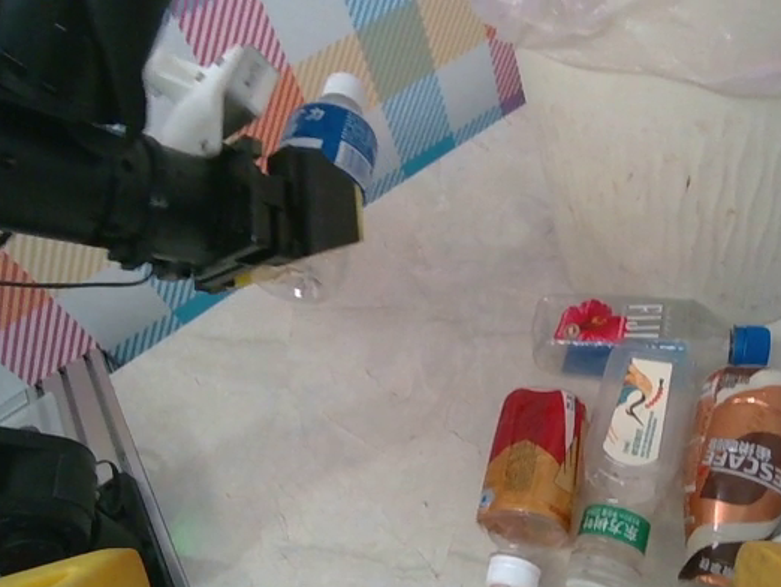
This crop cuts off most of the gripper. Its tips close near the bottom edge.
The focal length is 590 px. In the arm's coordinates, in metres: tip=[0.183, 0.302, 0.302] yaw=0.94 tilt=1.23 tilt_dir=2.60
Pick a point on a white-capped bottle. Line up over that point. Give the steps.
White-capped bottle: pixel (332, 140)
Where the gripper would land: below the image
Error right in the image ~ -0.076 m
Error up in the image ~ 0.300 m
Image right, in the arm's axes = (cos(yaw), sin(yaw)) = (cos(0.94), sin(0.94)) = (0.590, 0.808)
Image up, in the arm's axes = (-sin(yaw), cos(yaw)) = (-0.808, 0.590)
Move = error right * image right + error up * image up = -0.076 * (0.590, 0.808) + 0.300 * (-0.808, 0.590) = (-0.287, 0.116) m
Target = tip + move = (0.183, 0.302) + (-0.287, 0.116) = (-0.104, 0.418) m
Length of the move = sqrt((-0.287)**2 + 0.116**2) = 0.310 m
Lined up to begin with (within 0.02 m)? 0.310 >= 0.02, so no
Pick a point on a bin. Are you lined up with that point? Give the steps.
Bin: pixel (705, 160)
Where the gripper would land: below the image
Error right in the image ~ 0.134 m
Error up in the image ~ 0.273 m
Image right, in the arm's axes = (cos(yaw), sin(yaw)) = (cos(0.94), sin(0.94)) = (0.590, 0.808)
Image up, in the arm's axes = (-sin(yaw), cos(yaw)) = (-0.808, 0.590)
Move = error right * image right + error up * image up = 0.134 * (0.590, 0.808) + 0.273 * (-0.808, 0.590) = (-0.142, 0.269) m
Target = tip + move = (0.183, 0.302) + (-0.142, 0.269) = (0.041, 0.571) m
Length of the move = sqrt((-0.142)**2 + 0.269**2) = 0.304 m
Lined up (within 0.02 m)? 0.304 >= 0.02, so no
